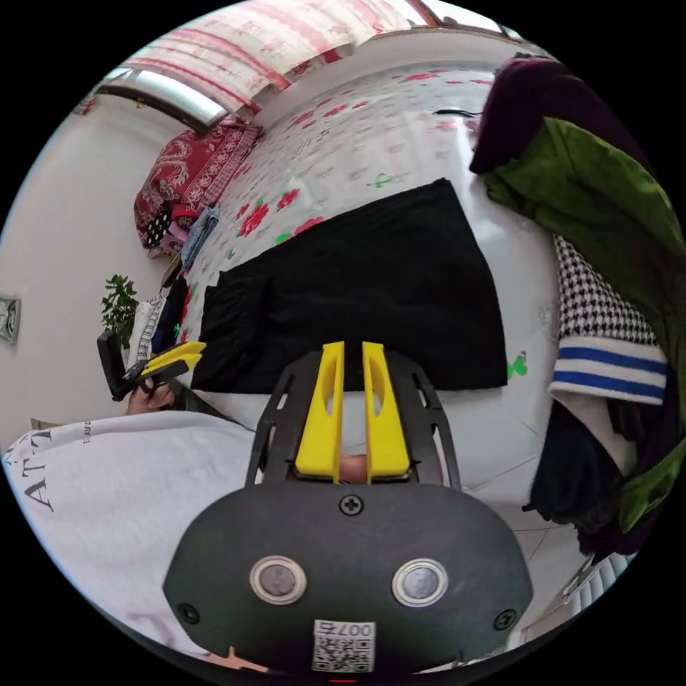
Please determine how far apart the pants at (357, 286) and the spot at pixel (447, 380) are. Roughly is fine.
Approx. 21 cm.
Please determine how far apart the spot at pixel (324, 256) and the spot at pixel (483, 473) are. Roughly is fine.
Approx. 46 cm.
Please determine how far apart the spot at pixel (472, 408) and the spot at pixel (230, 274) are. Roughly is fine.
Approx. 75 cm.
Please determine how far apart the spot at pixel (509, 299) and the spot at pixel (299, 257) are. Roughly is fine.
Approx. 42 cm.
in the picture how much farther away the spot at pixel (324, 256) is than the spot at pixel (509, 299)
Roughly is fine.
Approx. 17 cm.
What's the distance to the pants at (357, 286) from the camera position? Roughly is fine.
Approx. 33 cm.
